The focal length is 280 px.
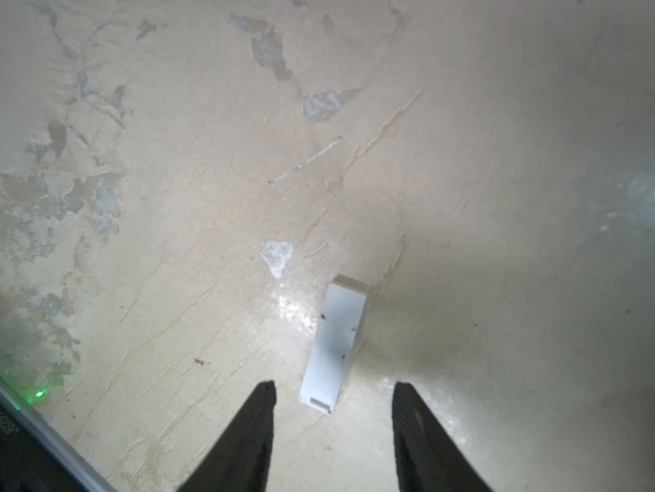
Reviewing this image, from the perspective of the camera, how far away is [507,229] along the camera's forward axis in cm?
11.3

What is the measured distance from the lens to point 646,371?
105 millimetres

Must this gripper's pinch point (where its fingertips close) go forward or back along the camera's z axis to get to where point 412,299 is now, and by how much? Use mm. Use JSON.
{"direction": "forward", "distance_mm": 29}

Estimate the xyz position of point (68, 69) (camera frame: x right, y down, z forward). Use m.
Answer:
(-0.153, -0.097, 0.165)

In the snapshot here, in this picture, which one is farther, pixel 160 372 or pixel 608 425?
pixel 160 372

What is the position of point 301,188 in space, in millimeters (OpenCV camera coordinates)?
(-12, -26, 134)

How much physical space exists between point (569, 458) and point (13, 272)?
1.056 feet

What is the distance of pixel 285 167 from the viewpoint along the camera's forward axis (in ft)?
0.445

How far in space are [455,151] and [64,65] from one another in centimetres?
22.4

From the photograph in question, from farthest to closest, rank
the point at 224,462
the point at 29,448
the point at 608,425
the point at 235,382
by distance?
1. the point at 29,448
2. the point at 235,382
3. the point at 608,425
4. the point at 224,462

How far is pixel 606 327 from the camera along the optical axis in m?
0.107

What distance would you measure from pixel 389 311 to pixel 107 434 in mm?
190

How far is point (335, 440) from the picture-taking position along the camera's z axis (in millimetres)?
138

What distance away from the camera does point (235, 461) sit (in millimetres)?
64

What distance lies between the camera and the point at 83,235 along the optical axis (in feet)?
0.556

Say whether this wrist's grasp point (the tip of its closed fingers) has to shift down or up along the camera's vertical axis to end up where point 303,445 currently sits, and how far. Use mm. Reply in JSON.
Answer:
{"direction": "down", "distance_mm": 45}

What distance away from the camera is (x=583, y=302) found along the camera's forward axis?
10.8cm

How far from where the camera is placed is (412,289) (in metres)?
0.124

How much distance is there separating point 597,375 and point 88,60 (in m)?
0.292

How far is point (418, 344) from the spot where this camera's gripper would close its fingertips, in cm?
4.9

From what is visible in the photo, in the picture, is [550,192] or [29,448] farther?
[29,448]

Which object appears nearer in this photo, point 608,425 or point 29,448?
point 608,425

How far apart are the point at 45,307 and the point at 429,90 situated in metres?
0.253

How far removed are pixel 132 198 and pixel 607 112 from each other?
0.741 feet

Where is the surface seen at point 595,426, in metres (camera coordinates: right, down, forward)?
(0.109, 0.068, 0.110)

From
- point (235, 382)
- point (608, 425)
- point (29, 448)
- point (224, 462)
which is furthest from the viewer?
point (29, 448)

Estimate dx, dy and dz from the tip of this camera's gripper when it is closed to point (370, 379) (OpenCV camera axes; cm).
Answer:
(1.8, 0.9, 3.6)
